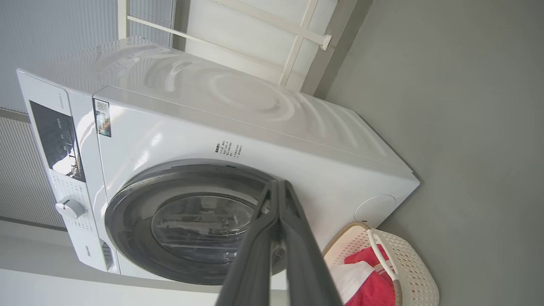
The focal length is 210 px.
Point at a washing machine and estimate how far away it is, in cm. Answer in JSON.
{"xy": [168, 133], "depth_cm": 37.1}
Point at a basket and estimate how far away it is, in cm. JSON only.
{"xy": [416, 290], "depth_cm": 37.0}
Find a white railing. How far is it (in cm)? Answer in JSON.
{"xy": [299, 29], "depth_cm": 107.4}
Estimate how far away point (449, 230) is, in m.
0.43
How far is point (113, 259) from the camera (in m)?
0.57
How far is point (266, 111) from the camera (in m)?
0.52
